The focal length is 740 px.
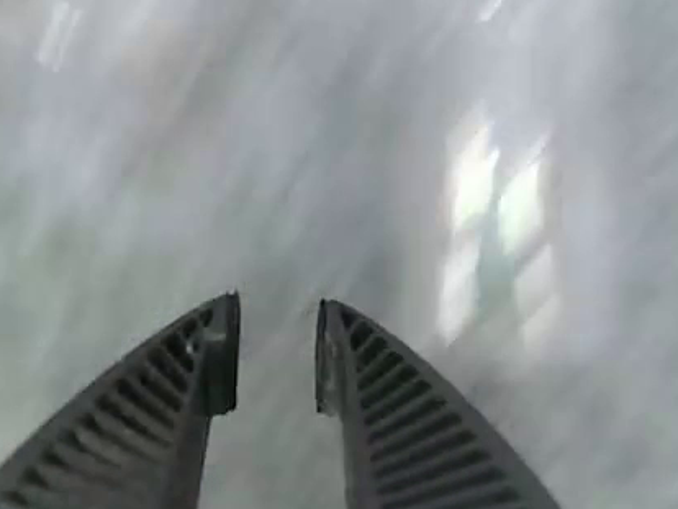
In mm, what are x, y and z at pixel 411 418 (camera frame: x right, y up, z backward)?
(10, -23, -104)

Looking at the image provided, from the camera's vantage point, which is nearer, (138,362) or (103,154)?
(138,362)

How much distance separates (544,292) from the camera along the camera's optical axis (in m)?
0.170

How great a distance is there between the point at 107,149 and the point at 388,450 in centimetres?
9.2

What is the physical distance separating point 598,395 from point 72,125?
129 millimetres

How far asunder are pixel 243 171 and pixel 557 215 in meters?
0.074

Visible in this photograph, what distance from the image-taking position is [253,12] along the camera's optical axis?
16.4 cm

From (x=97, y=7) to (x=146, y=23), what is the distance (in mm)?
11

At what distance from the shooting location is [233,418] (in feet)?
0.495

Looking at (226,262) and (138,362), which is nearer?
(138,362)

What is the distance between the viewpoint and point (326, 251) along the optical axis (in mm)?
160

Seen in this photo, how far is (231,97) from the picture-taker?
0.528 feet

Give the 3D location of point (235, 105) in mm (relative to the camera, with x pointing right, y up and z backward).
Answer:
(-23, 33, -161)

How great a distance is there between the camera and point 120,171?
0.154 meters

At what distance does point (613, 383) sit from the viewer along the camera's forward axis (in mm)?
171

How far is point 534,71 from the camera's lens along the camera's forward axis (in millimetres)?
177

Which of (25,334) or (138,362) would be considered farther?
(25,334)

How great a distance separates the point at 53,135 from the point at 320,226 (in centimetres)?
5.9

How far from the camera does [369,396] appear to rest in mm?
109

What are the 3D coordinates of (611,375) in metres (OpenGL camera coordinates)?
(0.061, -0.027, -0.171)

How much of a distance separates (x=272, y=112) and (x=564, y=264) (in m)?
0.075
